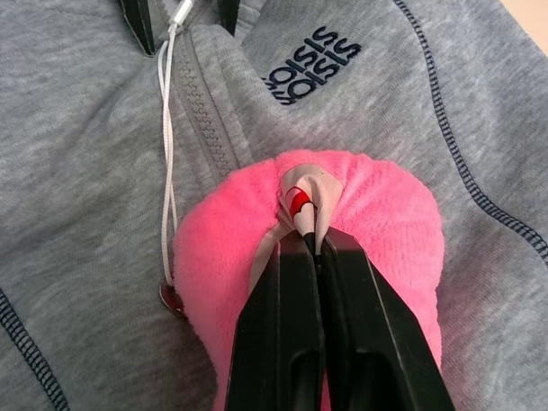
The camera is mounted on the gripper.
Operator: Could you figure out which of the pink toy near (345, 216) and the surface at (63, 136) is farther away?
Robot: The surface at (63, 136)
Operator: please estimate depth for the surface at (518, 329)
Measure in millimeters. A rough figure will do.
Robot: 115 millimeters
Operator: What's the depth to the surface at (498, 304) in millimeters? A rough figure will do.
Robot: 118 millimeters
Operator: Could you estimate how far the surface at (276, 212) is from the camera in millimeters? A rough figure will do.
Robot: 102 millimeters
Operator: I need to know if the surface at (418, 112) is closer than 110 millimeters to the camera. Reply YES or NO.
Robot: NO
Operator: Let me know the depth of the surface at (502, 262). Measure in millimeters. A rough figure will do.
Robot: 124 millimeters
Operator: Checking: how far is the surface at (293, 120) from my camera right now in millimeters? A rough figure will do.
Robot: 134 millimeters
